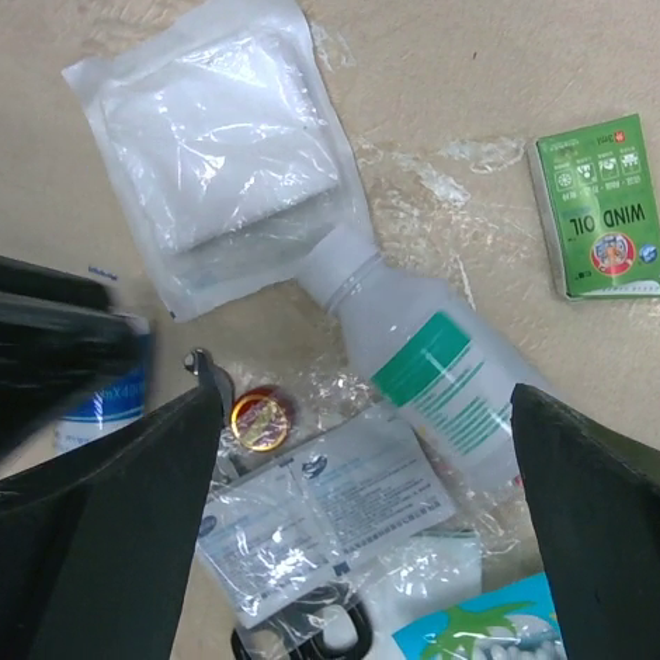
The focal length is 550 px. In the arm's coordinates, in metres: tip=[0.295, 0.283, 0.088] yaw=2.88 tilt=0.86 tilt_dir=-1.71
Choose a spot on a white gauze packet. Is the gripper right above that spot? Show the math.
White gauze packet: at (228, 157)
Going straight down, the gripper lands at: (378, 385)
Error right in the picture ≈ -0.058 m
Error up in the picture ≈ 0.081 m
Picture right, in the arm's axes = (cos(yaw), sin(yaw)) = (cos(2.88), sin(2.88)) = (-0.966, 0.259)
Picture up, in the arm's axes = (-sin(yaw), cos(yaw)) = (-0.259, -0.966)
Move = error right · picture right + error up · picture up = -0.058 · (-0.966, 0.259) + 0.081 · (-0.259, -0.966) = (0.035, -0.093) m
Goal = tip + move = (0.295, 0.283) + (0.035, -0.093) = (0.330, 0.190) m
Length of the move = √(0.035² + (-0.093)²) = 0.099 m
Lined up (within 0.02 m)? 0.099 ≥ 0.02, so no
